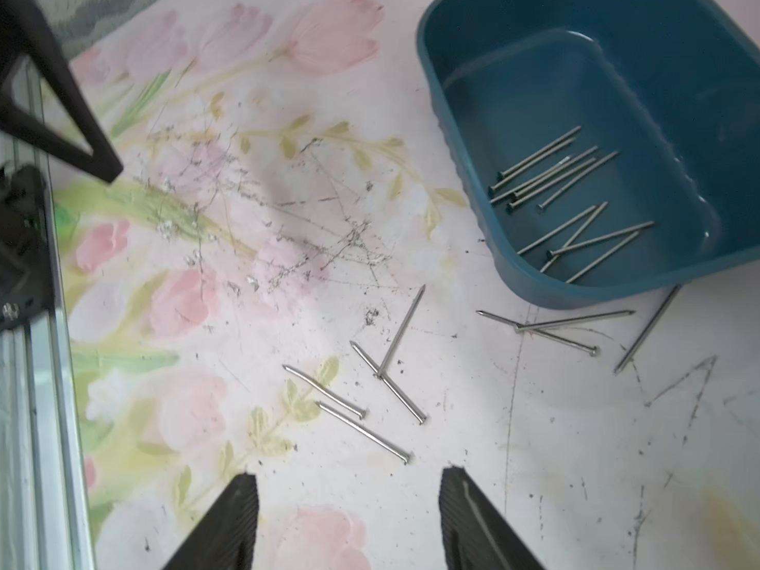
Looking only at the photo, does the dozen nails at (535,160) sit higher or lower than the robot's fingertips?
Higher
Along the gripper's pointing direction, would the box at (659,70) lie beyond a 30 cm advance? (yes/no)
No
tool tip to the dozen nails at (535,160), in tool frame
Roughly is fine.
Right: 14 cm; up: 5 cm; forward: 22 cm
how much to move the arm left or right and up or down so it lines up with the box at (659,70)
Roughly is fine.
Right: 22 cm; up: 11 cm
